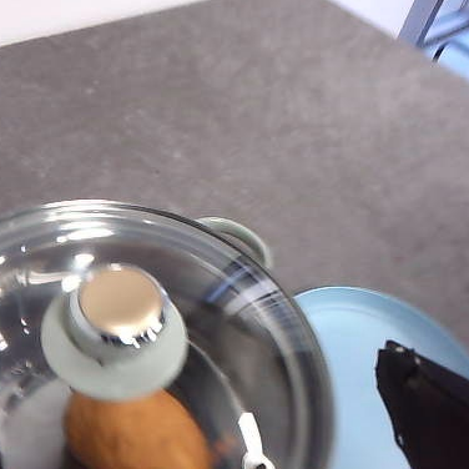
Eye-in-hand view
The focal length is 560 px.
lateral correction for the rounded golden-brown potato @ <144, 449>: left
forward gap from the gripper tips along the approach axis to the lid @ <107, 303>: 12.2 cm
sideways move to the lid @ <107, 303>: 3.8 cm to the left
Image vertical correction to aim the jaws at the rounded golden-brown potato @ <144, 449>: down
remaining stroke from fingertips to the rounded golden-brown potato @ <144, 449>: 13.9 cm
